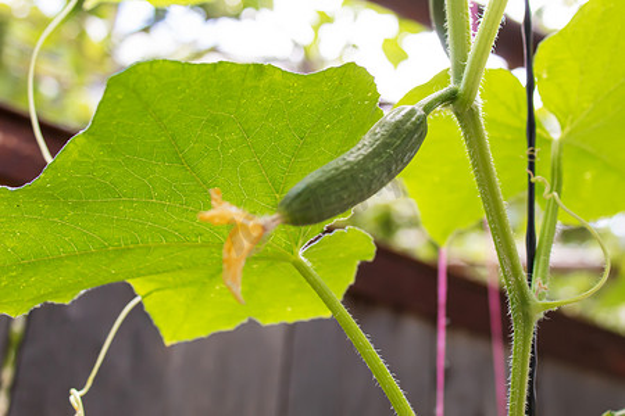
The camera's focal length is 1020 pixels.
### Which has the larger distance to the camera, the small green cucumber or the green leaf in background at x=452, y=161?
The green leaf in background

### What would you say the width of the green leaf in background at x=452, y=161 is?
9.2 centimeters

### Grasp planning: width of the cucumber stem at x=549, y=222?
0.5 centimeters

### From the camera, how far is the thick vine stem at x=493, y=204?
35.8 centimeters

